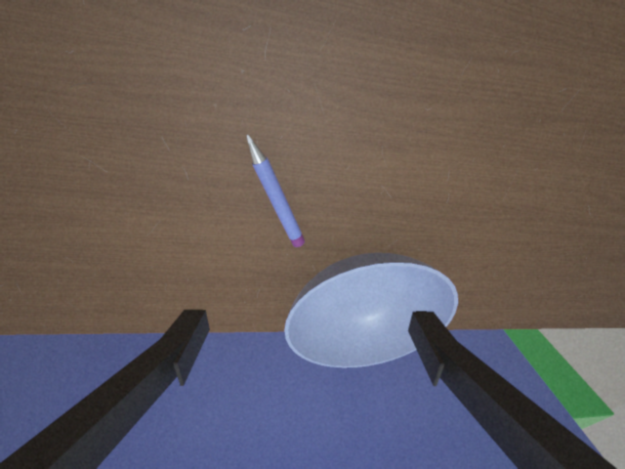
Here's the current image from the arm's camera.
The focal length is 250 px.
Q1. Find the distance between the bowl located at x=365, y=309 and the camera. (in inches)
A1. 11.1 in

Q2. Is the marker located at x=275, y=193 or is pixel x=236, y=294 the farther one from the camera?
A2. pixel x=236, y=294

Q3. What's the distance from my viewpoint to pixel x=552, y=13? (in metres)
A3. 0.140 m

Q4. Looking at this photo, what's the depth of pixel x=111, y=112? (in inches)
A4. 5.8 in

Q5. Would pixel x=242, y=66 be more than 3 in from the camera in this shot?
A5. yes

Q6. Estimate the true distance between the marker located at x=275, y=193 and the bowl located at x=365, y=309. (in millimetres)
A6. 176 mm

